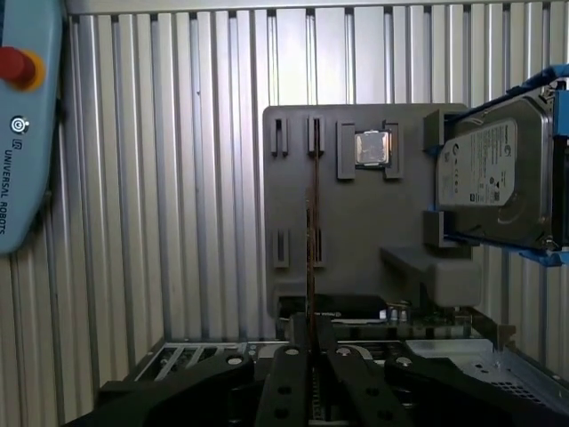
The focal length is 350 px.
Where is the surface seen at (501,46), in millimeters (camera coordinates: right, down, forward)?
(218, -172, 350)

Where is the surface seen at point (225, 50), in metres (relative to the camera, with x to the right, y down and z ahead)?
(-0.060, -0.168, 0.352)

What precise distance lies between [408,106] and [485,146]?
4.16 inches

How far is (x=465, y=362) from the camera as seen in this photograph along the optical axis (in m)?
0.337

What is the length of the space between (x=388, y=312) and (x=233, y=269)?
15.8cm

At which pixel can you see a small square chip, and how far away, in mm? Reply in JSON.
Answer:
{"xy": [372, 149], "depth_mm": 341}

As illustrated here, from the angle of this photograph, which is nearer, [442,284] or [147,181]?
[442,284]

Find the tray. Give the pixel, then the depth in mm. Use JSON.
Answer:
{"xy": [356, 223], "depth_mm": 353}

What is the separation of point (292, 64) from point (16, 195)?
29.1cm

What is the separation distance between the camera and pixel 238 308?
14.37 inches

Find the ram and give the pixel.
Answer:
[313, 241]

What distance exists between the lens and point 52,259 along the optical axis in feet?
1.193

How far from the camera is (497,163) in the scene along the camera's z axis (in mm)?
250

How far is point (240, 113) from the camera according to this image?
35.5cm

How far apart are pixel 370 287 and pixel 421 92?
0.204m

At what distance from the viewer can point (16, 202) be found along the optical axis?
0.325m

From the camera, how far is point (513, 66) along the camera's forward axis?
35.1 cm

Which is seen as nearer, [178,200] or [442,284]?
[442,284]

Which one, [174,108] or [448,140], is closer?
[448,140]

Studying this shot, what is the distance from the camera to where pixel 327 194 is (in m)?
0.352
